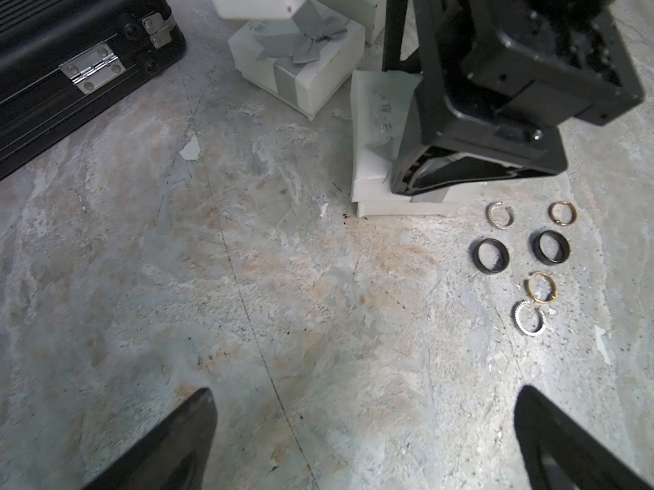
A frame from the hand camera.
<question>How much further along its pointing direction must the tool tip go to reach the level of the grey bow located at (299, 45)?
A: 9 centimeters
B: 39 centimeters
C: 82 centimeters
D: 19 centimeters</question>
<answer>D</answer>
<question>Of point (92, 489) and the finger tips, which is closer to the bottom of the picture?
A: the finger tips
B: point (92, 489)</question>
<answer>B</answer>
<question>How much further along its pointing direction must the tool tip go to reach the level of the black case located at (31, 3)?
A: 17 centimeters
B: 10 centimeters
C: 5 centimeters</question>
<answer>A</answer>
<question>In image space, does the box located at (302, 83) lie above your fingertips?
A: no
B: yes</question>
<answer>B</answer>
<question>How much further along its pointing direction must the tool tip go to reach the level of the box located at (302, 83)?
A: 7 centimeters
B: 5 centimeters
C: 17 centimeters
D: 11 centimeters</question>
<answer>C</answer>
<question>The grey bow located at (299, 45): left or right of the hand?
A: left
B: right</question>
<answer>A</answer>
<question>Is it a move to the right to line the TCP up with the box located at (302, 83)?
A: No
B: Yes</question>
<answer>A</answer>
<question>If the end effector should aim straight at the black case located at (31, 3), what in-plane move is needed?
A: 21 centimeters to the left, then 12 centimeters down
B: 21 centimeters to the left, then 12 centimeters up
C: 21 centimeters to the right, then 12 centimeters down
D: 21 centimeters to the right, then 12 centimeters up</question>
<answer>B</answer>
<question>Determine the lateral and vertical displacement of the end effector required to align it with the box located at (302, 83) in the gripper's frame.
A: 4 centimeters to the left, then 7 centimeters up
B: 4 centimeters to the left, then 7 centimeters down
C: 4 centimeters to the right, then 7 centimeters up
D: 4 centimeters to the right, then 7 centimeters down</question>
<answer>A</answer>
